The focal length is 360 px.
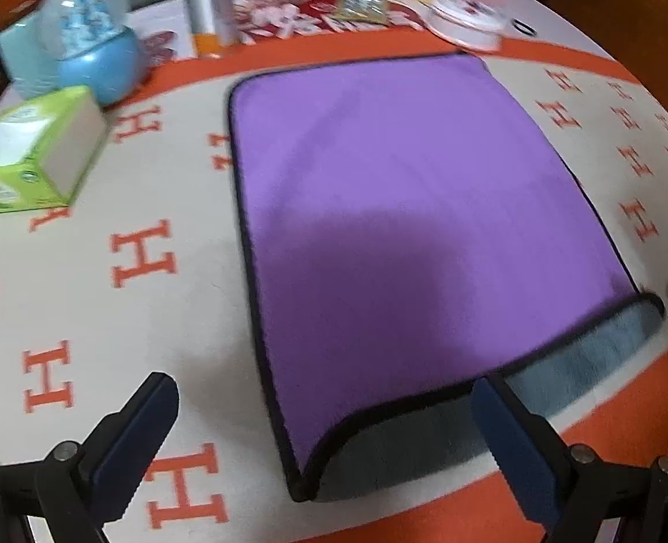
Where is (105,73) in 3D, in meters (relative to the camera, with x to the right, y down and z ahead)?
(-0.217, -0.193, 0.250)

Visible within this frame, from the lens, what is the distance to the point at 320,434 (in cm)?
16.8

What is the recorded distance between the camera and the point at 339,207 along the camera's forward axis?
0.749 feet

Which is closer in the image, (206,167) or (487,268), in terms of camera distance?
(487,268)

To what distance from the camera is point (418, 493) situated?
0.514ft

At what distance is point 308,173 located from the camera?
0.786ft

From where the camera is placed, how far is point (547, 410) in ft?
0.554

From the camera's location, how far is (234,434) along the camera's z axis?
0.167 meters

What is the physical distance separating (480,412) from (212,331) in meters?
0.147

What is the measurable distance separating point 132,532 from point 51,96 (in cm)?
33.4

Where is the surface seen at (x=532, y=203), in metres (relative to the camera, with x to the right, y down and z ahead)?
(0.155, -0.053, 0.244)

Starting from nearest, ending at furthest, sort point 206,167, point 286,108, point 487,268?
point 487,268
point 206,167
point 286,108

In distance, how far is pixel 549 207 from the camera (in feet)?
0.804

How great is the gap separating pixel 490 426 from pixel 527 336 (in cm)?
12.1

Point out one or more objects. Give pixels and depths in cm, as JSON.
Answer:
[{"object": "blue snow globe", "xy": [93, 41], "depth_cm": 22.9}, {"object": "green tissue box", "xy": [29, 151], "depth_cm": 17.7}, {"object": "can", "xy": [208, 12], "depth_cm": 27.6}, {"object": "purple towel", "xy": [399, 226], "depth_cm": 22.5}]

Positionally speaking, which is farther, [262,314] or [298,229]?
[298,229]

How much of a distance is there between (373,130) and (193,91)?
0.596ft

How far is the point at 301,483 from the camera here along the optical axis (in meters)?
0.136
